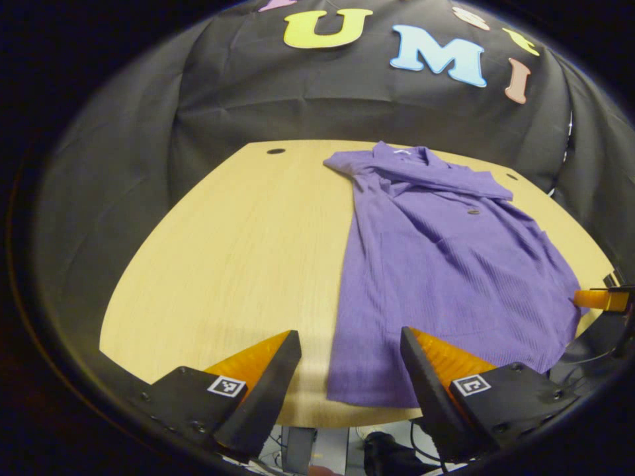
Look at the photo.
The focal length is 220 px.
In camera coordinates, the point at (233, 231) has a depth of 30.6 cm.
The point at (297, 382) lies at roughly 13.9 cm from the camera.
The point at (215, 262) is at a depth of 25.5 cm.
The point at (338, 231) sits 29.6 cm from the camera.
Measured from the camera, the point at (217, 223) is 32.6 cm away.
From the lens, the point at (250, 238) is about 29.1 cm away.
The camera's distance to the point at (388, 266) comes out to 23.9 cm.
